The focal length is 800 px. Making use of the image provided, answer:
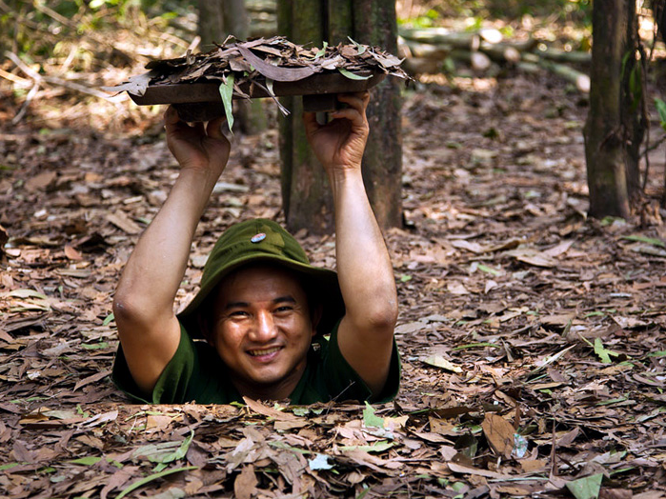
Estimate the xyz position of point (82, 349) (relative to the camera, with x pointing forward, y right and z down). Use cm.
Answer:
(386, -121, 48)

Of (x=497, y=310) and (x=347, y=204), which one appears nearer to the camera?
(x=347, y=204)

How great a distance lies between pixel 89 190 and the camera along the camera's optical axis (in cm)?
668

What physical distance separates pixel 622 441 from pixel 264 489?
1.32 m

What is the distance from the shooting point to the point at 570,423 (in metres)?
3.07

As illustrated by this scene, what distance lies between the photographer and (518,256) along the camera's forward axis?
525 centimetres

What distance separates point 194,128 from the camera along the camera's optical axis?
10.3 feet

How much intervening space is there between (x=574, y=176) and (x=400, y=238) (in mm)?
2483

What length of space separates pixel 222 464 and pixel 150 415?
1.56ft

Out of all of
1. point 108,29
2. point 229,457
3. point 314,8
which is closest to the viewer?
point 229,457

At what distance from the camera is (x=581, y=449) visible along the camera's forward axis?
9.49 feet

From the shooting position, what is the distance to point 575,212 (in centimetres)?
583

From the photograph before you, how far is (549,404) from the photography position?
3.27 metres

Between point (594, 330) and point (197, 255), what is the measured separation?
104 inches

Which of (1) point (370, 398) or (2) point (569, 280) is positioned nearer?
(1) point (370, 398)

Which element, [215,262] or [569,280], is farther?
[569,280]

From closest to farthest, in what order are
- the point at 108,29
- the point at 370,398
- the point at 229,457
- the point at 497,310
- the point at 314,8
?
the point at 229,457
the point at 370,398
the point at 497,310
the point at 314,8
the point at 108,29

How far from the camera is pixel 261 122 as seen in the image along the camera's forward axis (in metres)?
8.57

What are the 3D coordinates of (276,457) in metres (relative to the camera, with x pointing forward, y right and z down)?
(2.66, -0.19, 0.69)

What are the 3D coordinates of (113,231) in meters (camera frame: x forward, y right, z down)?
(5.82, -1.60, -0.13)

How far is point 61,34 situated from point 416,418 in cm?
893

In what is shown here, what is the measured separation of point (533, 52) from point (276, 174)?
6.10 m

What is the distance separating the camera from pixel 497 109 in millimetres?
9867
